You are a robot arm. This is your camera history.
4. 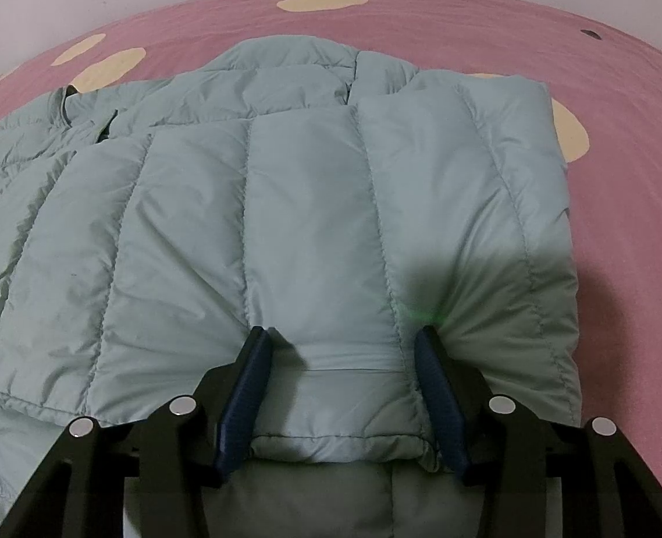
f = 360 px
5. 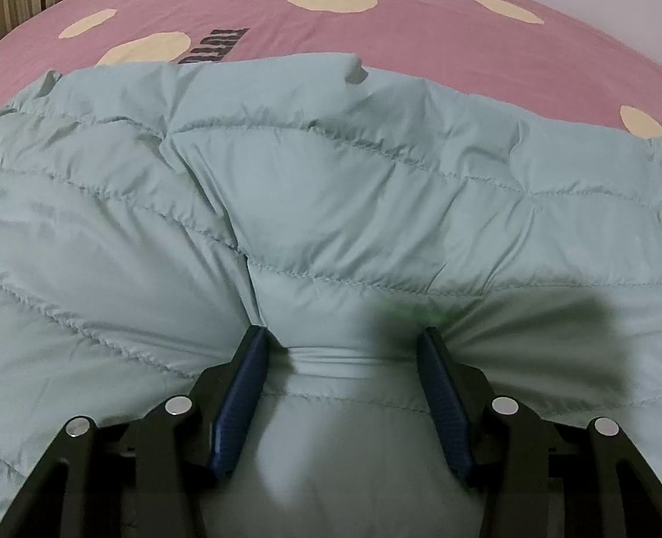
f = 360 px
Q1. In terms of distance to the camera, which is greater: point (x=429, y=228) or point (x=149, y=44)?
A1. Point (x=149, y=44) is more distant.

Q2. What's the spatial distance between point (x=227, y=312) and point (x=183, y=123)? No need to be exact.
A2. Roughly 8 centimetres in a straight line.

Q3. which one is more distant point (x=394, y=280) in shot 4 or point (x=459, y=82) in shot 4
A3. It's point (x=459, y=82) in shot 4.

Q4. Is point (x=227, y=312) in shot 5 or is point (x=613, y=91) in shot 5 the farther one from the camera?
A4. That's point (x=613, y=91) in shot 5.

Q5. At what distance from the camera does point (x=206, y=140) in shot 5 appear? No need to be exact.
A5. That's 13 centimetres.

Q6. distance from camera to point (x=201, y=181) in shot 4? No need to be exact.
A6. 14 centimetres, roughly.

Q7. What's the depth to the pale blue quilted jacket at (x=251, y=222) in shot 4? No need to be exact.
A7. 13 centimetres.

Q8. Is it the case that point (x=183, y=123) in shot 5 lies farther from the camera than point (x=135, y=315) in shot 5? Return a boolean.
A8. true

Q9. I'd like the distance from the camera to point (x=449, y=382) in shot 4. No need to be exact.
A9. Close to 8 centimetres.

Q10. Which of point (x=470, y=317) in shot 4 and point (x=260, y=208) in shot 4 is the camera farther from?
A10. The more distant is point (x=260, y=208) in shot 4.

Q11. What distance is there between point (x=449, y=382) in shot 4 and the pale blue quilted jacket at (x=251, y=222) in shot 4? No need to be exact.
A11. approx 9 centimetres

